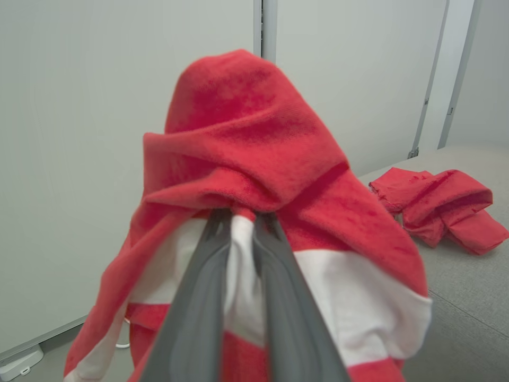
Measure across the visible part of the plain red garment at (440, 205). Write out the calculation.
Actual span ≈ 13.0 cm
Endpoints: (434, 246), (446, 170)
Apparent span = √((446 - 434)² + (246 - 170)²) = 77 px
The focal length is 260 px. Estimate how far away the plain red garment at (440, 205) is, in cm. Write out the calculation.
Depth = focal length · actual span / apparent span = 260 · 13.0 / 77 = 43.9 cm
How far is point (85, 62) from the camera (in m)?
0.49
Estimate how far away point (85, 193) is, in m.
0.57
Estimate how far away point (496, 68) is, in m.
0.96
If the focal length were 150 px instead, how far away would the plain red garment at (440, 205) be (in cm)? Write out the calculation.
Depth = focal length · actual span / apparent span = 150 · 13.0 / 77 = 25.3 cm
